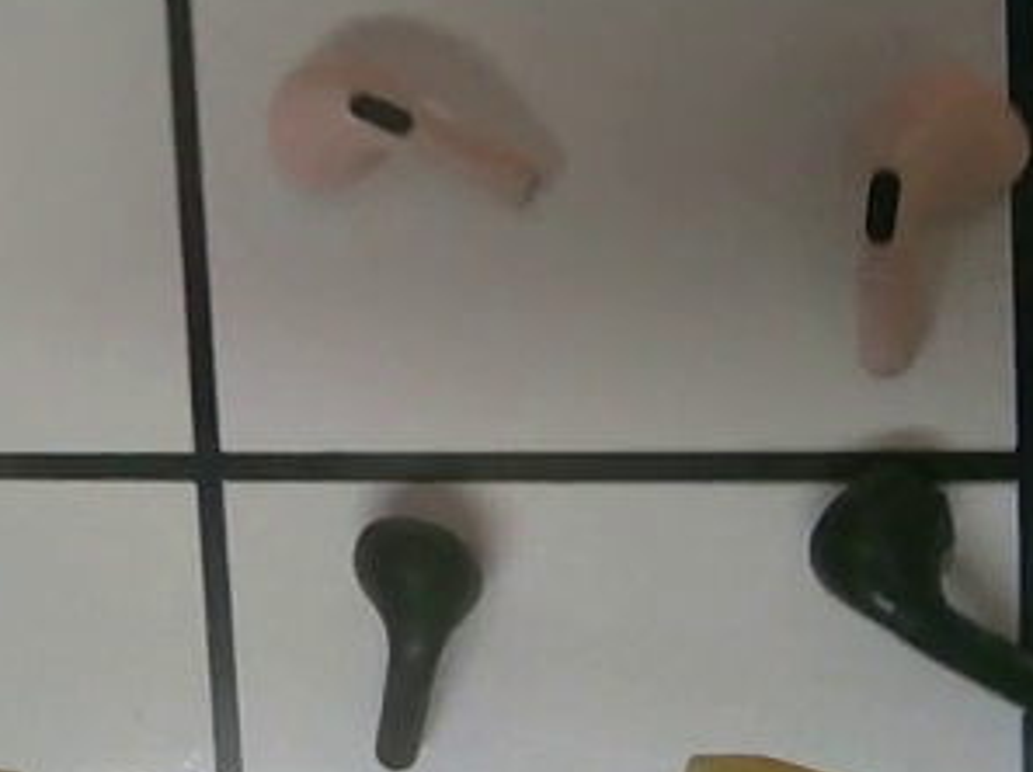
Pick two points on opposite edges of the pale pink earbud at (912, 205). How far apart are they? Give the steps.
Physical span ≈ 2.6 cm
Opposite edges: (860, 297), (986, 77)
Apparent span = sqrt((986 - 860)^2 + (297 - 77)^2) = 254 px
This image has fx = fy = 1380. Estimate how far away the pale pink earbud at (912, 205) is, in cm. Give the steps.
Depth = focal length * physical span / apparent span = 1380 * 2.6 / 254 = 14.1 cm
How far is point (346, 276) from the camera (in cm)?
17.5
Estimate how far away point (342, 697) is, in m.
0.181
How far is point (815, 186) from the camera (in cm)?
15.6
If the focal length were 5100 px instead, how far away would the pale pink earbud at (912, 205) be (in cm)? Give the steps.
Depth = focal length * physical span / apparent span = 5100 * 2.6 / 254 = 52.2 cm
